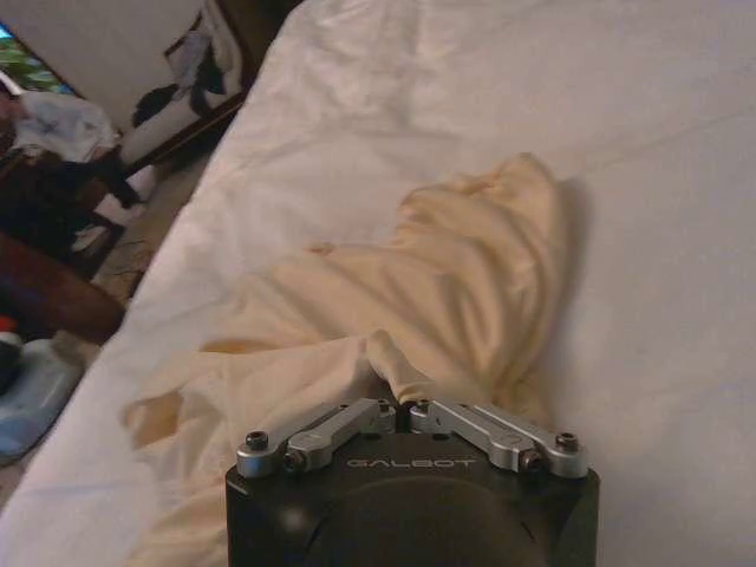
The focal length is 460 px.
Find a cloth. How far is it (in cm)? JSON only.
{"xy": [64, 124], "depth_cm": 322.0}
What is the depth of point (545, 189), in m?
0.336
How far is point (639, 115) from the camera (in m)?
0.366
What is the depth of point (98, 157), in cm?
333.6
